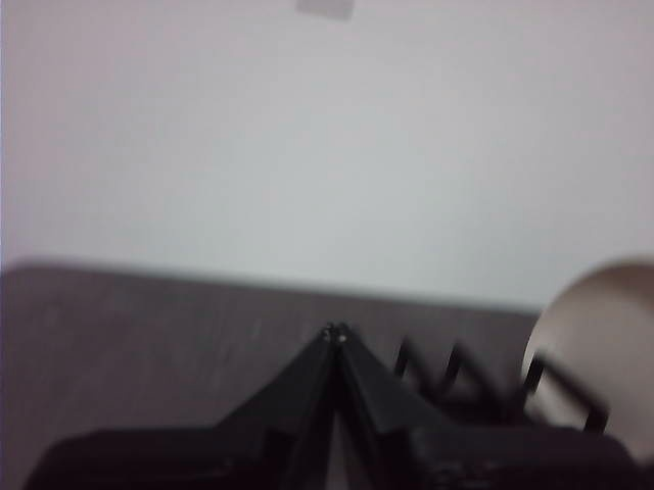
Q1. Which object, point 144,365 or point 278,58, has more distance to the camera?
A1. point 278,58

Q2. Checking: how far is point 63,258 from my camera right now, in millimeters?
A2. 740 millimetres

Q3. Kindly provide the distance between point 99,165 and point 142,283. Give it in millimeters.
A3. 201 millimetres

Q4. Compute the depth of point 142,283 in camera coordinates. Give it in millimeters.
A4. 773 millimetres

Q5. Distance, point 144,365 to point 278,58, in millimeters?
A5. 453 millimetres

